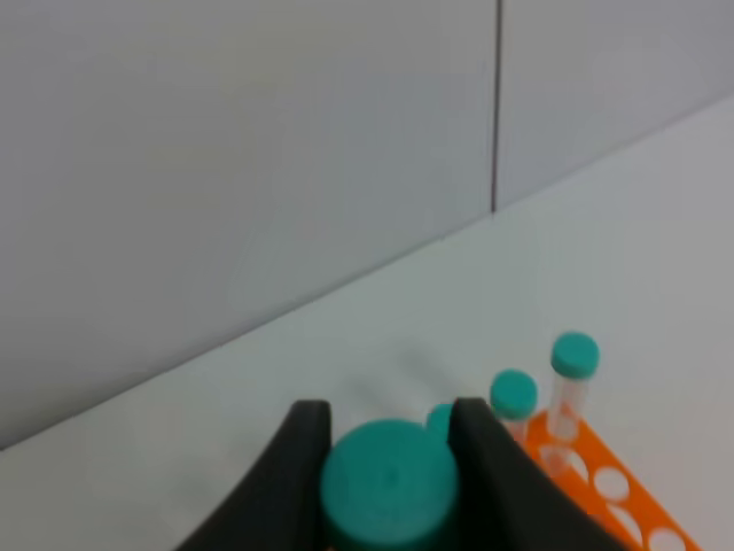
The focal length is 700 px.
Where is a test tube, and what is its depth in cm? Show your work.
Pixel: (513, 390)
Endpoints: (489, 397), (533, 411)
Span in the image = √((533 - 489)² + (411 - 397)²) = 46 px
Actual span ≈ 2.1 cm
Distance = focal length · actual span / span in the image = 700 · 2.1 / 46 = 32.0 cm
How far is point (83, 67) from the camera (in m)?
0.37
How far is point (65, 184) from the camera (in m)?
0.41
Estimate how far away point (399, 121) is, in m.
0.52
